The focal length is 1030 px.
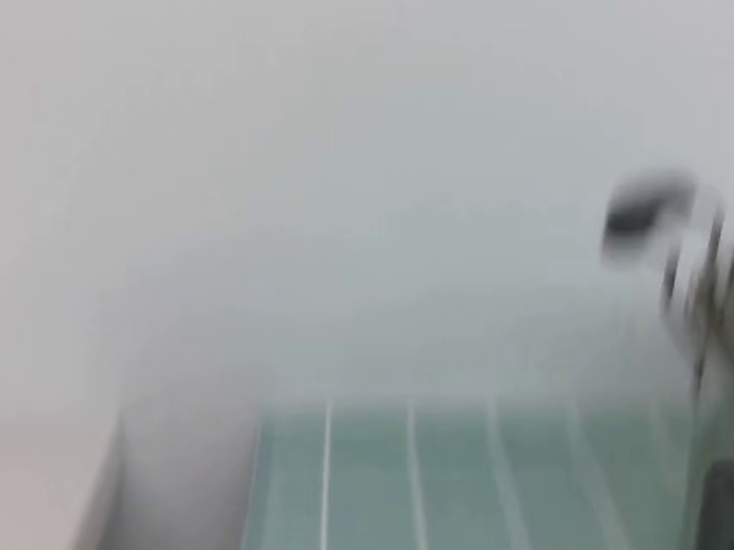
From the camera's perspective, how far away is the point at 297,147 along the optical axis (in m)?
0.568

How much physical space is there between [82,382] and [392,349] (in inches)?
7.30

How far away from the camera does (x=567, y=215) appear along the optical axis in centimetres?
58.8

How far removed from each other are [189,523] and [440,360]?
0.192 metres

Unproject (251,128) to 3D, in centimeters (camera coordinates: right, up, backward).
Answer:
(-6.3, 8.0, -56.4)

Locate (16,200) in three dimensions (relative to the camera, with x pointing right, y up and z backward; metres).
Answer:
(-0.194, 0.041, -0.577)

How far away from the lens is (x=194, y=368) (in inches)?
24.32

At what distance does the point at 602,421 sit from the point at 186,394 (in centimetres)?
24.6

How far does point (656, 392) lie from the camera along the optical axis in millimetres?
622

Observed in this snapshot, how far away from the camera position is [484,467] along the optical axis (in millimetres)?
545

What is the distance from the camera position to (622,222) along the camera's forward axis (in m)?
0.589

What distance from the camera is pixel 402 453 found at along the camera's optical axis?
0.557 m

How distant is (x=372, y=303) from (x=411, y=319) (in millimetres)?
25

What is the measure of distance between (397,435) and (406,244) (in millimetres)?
109

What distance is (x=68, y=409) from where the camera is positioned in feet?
2.017

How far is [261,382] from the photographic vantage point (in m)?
0.622

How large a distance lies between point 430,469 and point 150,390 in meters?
0.184

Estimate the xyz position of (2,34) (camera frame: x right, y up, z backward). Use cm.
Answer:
(-18.8, 12.4, -54.1)
